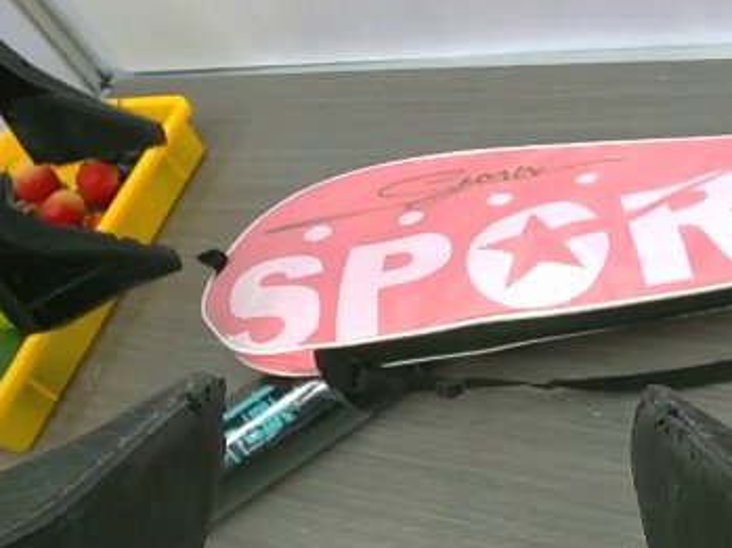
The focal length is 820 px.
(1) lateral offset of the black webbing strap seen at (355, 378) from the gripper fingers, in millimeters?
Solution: Left: 54 mm.
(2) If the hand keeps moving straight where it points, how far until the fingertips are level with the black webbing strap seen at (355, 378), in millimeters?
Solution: Roughly 225 mm.
